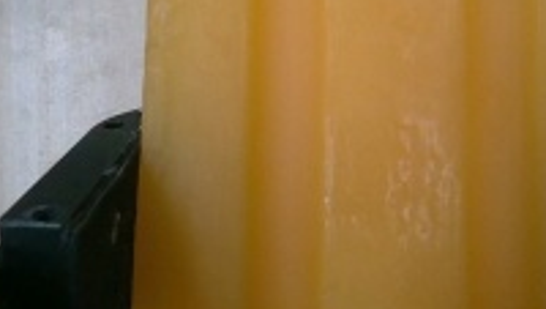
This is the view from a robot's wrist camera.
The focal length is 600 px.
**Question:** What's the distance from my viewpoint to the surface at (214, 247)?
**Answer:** 0.079 metres

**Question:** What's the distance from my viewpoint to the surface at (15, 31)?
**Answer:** 0.195 metres

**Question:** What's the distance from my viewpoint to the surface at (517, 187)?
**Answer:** 0.076 metres

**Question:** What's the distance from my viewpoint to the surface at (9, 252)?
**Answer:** 0.067 metres

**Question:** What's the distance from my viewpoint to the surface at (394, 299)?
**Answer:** 0.075 metres

